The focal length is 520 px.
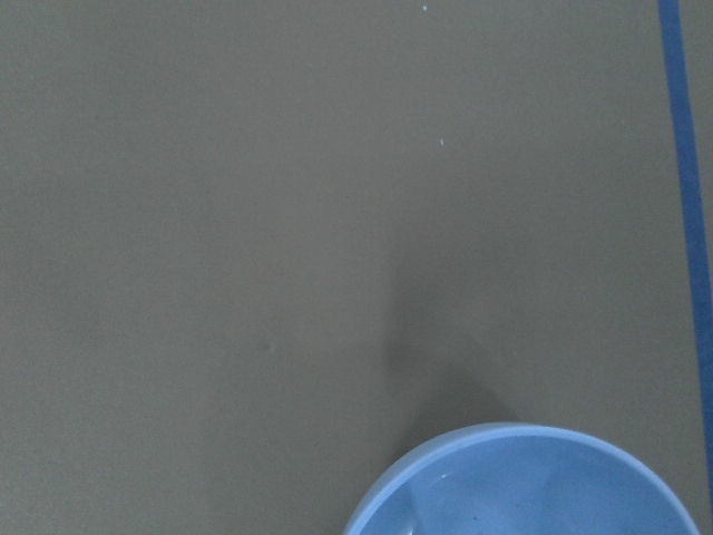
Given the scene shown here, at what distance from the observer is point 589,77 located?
0.737ft

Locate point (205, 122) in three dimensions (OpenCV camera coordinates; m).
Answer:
(-0.061, -0.060, 0.210)

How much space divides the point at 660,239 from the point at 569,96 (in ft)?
0.24

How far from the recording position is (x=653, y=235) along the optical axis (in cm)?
22.6

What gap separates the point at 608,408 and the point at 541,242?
0.256 ft

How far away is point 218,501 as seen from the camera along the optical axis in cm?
21.0

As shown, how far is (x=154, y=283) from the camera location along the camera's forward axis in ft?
0.68

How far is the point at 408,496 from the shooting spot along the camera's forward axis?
209mm

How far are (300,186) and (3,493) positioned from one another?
0.558ft

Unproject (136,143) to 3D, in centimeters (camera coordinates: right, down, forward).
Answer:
(-8.8, -5.1, 20.8)

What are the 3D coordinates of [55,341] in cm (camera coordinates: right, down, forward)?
(-12.0, 2.9, 20.5)

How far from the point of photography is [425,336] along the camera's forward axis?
0.22 meters

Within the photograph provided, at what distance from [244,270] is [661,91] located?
0.20 m

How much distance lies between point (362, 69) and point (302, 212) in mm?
65

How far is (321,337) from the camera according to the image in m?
0.21

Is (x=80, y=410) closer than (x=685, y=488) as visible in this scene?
Yes

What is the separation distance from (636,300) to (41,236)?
24.9 centimetres

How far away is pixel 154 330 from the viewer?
0.21 m

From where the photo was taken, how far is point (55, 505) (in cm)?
20.5
